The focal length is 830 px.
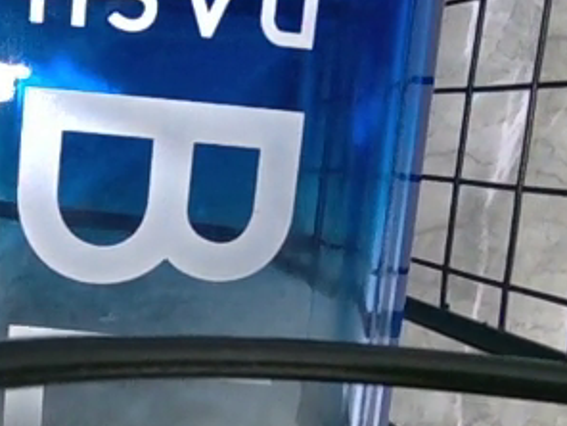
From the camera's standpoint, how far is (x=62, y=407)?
0.088 m

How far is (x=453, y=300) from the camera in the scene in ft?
0.677

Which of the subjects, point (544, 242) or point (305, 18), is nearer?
point (305, 18)

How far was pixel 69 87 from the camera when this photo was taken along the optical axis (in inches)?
3.31

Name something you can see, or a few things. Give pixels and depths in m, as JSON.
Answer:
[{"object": "blue bottle", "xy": [156, 121], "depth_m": 0.086}]

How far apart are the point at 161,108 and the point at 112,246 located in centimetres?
1.5

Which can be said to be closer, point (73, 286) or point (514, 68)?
point (73, 286)

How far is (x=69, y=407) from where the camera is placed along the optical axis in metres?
0.088

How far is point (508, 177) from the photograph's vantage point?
0.209 meters

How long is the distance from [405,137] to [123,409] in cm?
4.2

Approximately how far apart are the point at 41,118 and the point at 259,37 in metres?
0.024

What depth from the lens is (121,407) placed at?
8.9cm

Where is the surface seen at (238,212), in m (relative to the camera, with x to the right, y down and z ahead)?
(-0.005, 0.000, 0.088)

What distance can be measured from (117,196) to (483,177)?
0.136 metres

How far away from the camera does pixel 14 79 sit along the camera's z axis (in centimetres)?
8.3

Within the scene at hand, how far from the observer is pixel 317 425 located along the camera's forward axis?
95 millimetres

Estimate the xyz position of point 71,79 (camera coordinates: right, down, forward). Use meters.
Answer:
(-0.022, -0.014, 0.084)

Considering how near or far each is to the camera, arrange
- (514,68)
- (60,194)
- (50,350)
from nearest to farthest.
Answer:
(50,350) < (60,194) < (514,68)
